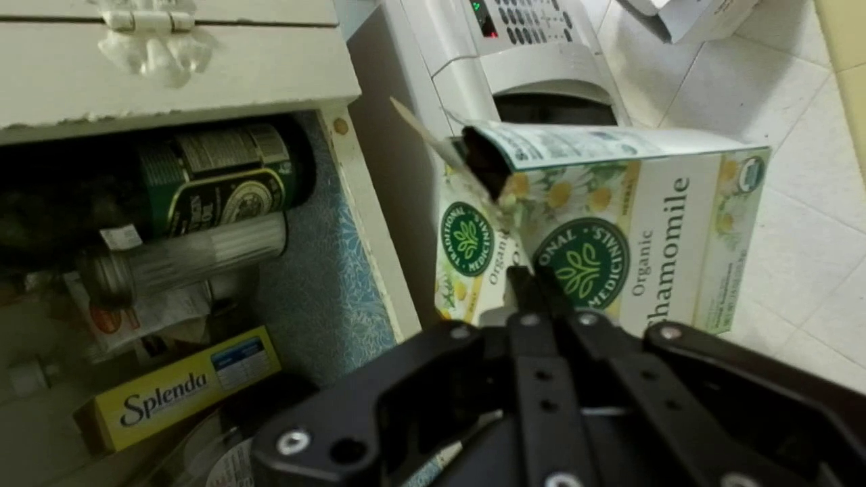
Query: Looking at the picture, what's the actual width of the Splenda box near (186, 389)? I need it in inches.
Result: 1.9 in
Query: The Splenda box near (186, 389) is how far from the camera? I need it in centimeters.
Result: 43.3 cm
